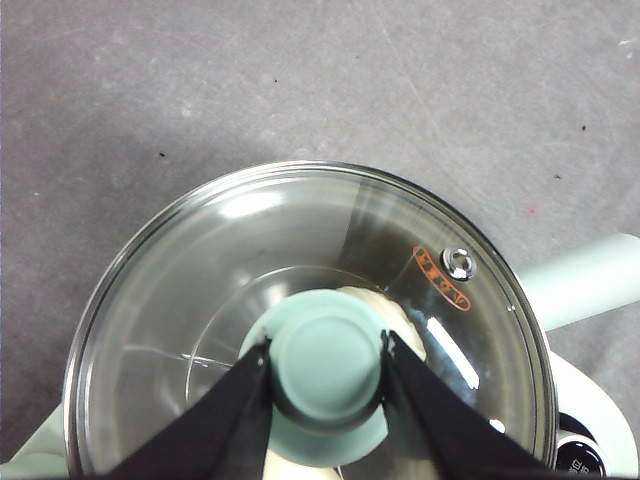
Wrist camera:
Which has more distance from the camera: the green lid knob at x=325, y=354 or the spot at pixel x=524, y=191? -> the spot at pixel x=524, y=191
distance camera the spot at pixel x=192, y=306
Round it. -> I'd say 17 cm.
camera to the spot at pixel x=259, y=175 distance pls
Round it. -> It's 17 cm away.
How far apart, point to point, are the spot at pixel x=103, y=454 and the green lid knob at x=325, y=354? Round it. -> Around 9 cm, point to point.
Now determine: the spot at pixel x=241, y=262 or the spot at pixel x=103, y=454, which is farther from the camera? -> The spot at pixel x=241, y=262 is the more distant one.
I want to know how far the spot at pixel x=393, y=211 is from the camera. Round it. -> It's about 17 cm away.
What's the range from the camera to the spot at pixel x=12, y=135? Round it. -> That's 32 cm.
